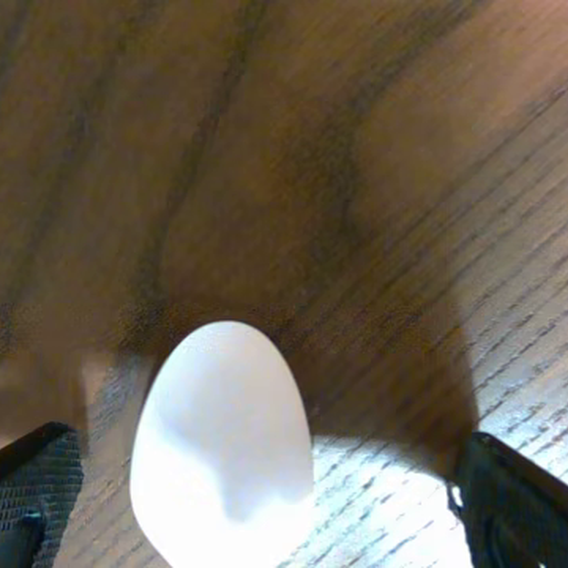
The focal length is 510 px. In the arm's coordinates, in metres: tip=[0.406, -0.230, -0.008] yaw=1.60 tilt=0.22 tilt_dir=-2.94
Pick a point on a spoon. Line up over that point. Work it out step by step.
Spoon: at (223, 447)
Going straight down, the gripper lands at: (264, 461)
Gap right in the picture ≈ -0.008 m
Gap up in the picture ≈ 0.002 m
Picture right, in the arm's axes = (cos(yaw), sin(yaw)) = (cos(1.60), sin(1.60)) = (-0.029, 1.000)
Picture up, in the arm's axes = (-sin(yaw), cos(yaw)) = (-1.000, -0.029)
Move = gap right * picture right + gap up * picture up = -0.008 * (-0.029, 1.000) + 0.002 * (-1.000, -0.029) = (-0.002, -0.008) m
New position = tip + move = (0.406, -0.230) + (-0.002, -0.008) = (0.404, -0.238) m
Distance to move = sqrt((-0.002)^2 + (-0.008)^2) = 0.008 m
Already lined up (within 0.02 m)? 0.008 < 0.02, so yes
